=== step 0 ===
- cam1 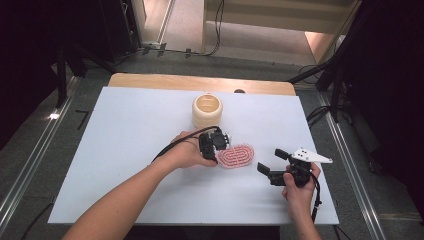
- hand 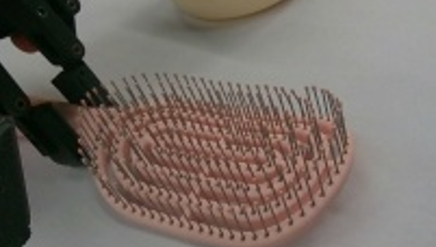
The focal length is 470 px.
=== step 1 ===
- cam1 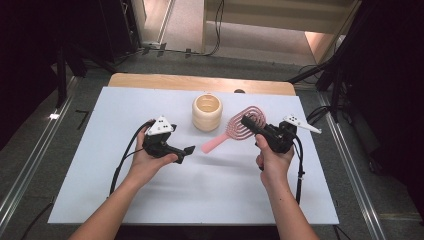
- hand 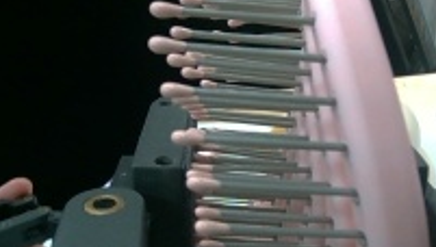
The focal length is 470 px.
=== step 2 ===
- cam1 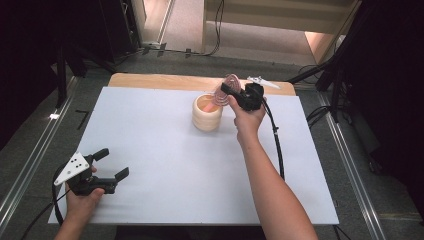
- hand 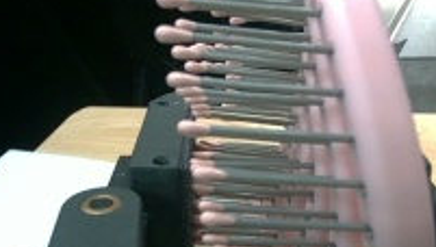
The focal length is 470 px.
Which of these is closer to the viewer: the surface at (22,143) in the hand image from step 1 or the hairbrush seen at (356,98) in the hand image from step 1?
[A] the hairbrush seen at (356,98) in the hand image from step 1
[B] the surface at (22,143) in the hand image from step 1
A
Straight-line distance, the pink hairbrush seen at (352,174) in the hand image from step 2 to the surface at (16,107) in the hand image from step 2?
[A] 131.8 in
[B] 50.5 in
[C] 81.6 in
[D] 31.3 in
B
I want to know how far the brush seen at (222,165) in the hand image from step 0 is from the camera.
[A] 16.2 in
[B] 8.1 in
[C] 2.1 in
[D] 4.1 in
B
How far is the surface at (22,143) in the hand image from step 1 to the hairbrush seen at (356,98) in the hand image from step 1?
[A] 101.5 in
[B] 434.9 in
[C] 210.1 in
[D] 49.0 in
D
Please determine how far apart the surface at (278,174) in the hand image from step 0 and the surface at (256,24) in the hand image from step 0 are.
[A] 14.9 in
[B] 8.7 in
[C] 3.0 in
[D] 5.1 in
D
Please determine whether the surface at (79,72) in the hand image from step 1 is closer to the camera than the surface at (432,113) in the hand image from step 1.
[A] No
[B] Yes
A
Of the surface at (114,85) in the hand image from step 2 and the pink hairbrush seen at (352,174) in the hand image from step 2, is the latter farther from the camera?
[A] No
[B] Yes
A
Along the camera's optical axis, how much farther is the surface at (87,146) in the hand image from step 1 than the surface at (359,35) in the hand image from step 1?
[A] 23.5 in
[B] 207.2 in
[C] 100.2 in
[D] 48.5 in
D
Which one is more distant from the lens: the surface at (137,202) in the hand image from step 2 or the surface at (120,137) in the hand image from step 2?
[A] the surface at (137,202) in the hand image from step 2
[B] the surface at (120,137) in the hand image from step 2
B
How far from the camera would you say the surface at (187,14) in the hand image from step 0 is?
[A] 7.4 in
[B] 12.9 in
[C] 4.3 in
B
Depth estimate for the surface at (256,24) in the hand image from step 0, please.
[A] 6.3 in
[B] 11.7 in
B
